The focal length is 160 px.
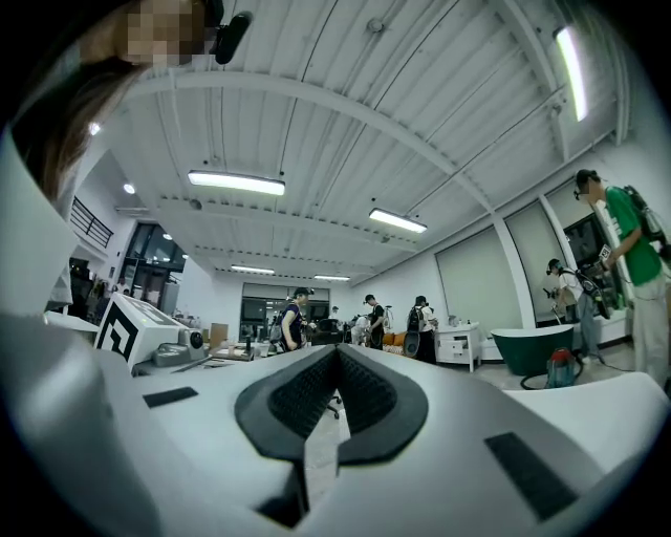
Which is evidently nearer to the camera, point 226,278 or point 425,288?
point 425,288

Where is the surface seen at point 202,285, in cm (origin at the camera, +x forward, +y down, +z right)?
(468.6, 65.0, -485.9)

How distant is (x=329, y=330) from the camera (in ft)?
5.718

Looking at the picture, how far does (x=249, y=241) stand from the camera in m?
3.465

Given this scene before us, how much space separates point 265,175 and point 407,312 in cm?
454.6

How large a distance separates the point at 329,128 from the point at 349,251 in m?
3.082

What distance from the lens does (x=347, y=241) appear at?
3725mm

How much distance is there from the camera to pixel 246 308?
5029 mm

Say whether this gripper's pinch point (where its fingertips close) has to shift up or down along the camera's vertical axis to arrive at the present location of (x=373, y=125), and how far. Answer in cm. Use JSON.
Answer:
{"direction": "up", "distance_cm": 140.3}

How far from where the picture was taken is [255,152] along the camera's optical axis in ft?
5.016

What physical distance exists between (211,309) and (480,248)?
7913 millimetres

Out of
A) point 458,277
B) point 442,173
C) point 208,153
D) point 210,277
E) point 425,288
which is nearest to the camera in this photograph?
point 208,153

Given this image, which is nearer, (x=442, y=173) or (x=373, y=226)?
(x=442, y=173)

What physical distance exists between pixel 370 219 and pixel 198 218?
3422 mm

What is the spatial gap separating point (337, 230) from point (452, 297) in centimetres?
298.1

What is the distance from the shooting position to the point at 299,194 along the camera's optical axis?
226.9 cm

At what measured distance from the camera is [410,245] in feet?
12.198

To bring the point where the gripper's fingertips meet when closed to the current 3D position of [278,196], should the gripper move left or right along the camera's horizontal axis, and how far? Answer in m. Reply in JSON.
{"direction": "left", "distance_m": 0.917}

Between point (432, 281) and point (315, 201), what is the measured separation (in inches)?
130.42

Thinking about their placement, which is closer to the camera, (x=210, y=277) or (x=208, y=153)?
(x=208, y=153)

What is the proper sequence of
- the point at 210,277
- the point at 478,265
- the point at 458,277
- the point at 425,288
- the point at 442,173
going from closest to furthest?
1. the point at 442,173
2. the point at 478,265
3. the point at 458,277
4. the point at 425,288
5. the point at 210,277

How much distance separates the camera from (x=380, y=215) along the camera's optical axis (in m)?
2.260

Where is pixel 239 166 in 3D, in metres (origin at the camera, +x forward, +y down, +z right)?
(1.658, -1.321, -1.275)

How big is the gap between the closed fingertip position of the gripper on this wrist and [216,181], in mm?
2222

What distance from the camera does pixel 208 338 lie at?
433.7cm

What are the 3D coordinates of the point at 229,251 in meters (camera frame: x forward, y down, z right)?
(3.873, -0.460, -3.003)

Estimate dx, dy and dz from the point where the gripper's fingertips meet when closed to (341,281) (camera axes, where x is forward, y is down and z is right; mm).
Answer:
(5457, 436, 135)
